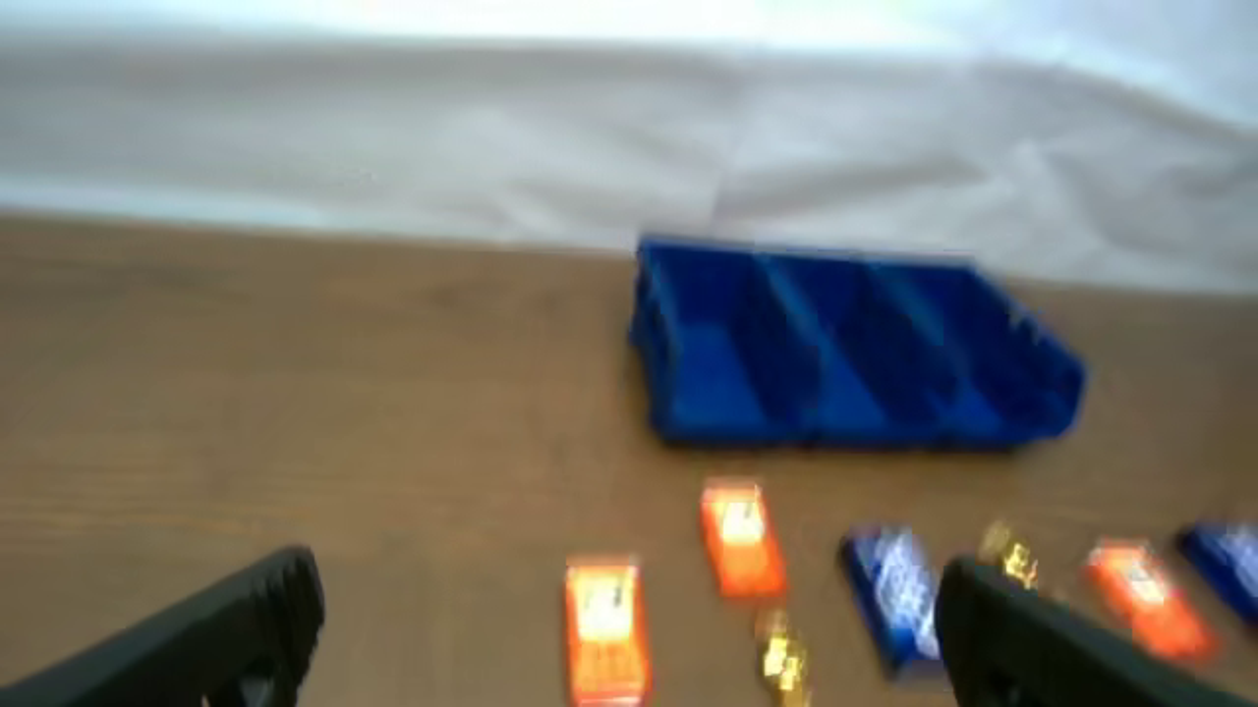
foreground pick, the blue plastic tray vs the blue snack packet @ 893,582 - The blue snack packet.
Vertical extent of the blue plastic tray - 83 millimeters.
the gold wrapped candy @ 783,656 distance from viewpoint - 320 millimeters.
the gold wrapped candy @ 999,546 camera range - 398 millimeters.
